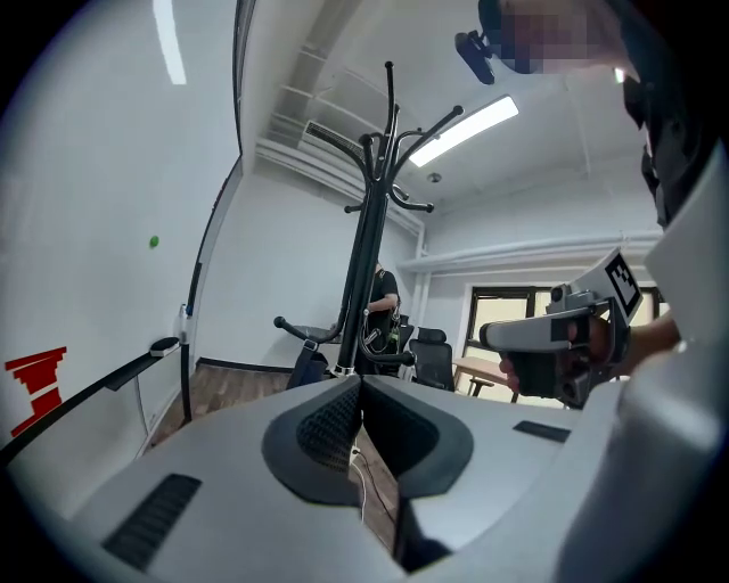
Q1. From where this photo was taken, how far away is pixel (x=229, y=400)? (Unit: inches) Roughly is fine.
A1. 48 inches.

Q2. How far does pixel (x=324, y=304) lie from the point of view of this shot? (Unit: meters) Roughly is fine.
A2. 2.44 meters.

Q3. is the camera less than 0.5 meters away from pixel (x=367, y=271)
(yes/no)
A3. Yes.

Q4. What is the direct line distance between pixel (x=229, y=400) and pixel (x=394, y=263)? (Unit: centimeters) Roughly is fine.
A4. 295 centimeters.

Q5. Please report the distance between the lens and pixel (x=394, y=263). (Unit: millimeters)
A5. 2978 millimeters.

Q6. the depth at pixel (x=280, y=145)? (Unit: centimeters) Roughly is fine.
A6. 159 centimeters.

